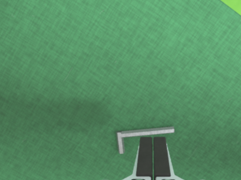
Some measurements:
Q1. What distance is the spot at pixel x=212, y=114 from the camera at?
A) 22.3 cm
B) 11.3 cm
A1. A) 22.3 cm

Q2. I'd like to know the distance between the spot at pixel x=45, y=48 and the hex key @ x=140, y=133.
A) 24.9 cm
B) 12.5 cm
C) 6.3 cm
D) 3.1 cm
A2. B) 12.5 cm

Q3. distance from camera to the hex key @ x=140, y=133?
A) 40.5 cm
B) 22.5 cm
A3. B) 22.5 cm

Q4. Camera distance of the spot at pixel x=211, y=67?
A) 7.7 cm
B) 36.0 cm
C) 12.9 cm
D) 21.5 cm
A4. D) 21.5 cm

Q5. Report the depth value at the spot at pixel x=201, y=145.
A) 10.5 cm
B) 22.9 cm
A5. B) 22.9 cm

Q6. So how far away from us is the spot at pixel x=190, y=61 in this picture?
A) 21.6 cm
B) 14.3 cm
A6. A) 21.6 cm

